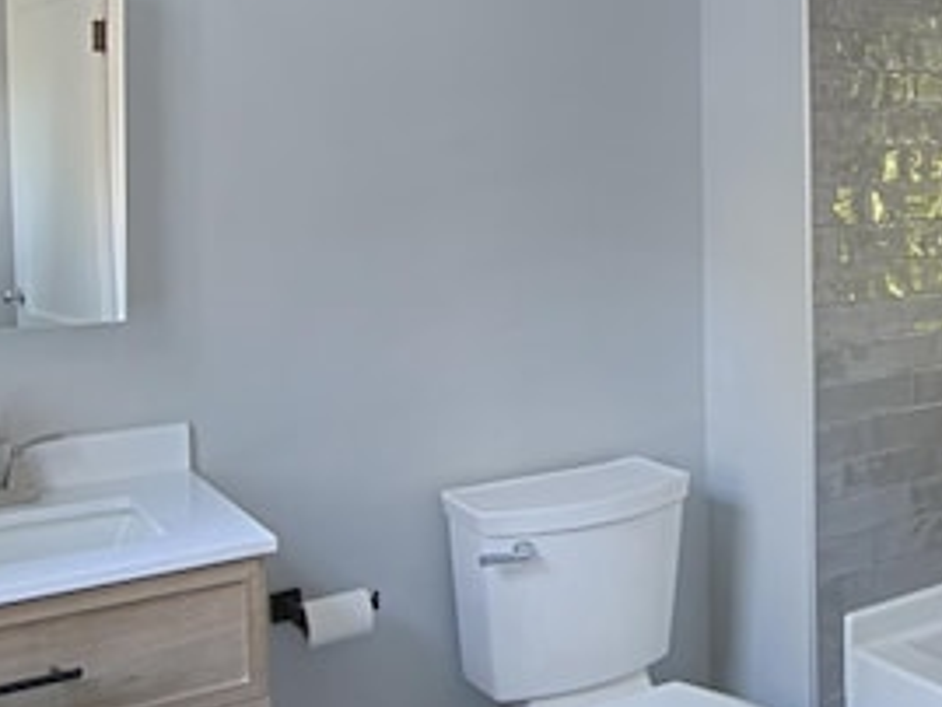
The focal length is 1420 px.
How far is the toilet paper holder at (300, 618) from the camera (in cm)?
252.0
